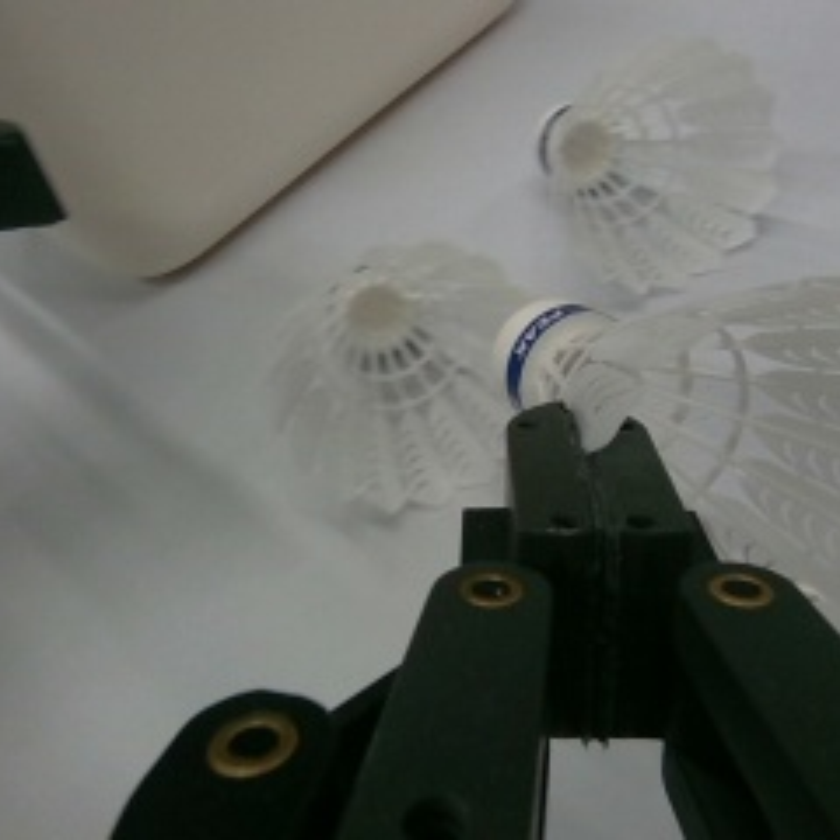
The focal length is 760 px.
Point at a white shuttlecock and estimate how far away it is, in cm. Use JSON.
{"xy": [659, 145], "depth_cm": 22.9}
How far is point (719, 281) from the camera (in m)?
0.206
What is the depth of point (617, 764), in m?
0.137
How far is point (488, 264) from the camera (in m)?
0.203
